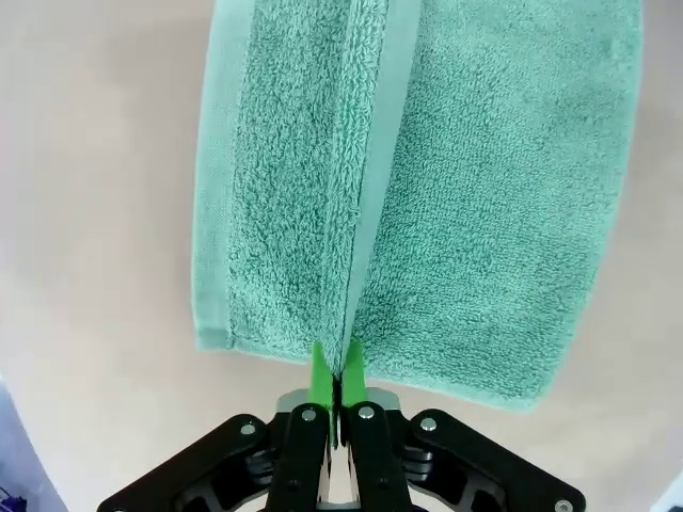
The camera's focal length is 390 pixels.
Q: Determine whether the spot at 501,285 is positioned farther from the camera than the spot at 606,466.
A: No
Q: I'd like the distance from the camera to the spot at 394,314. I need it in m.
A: 0.163 m
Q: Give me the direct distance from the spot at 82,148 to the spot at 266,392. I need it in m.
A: 0.152 m
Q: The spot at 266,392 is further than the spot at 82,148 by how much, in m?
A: 0.040 m
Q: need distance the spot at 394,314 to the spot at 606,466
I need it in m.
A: 0.221 m
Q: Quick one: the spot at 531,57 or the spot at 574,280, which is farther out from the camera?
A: The spot at 574,280
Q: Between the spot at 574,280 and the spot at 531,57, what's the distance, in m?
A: 0.097 m
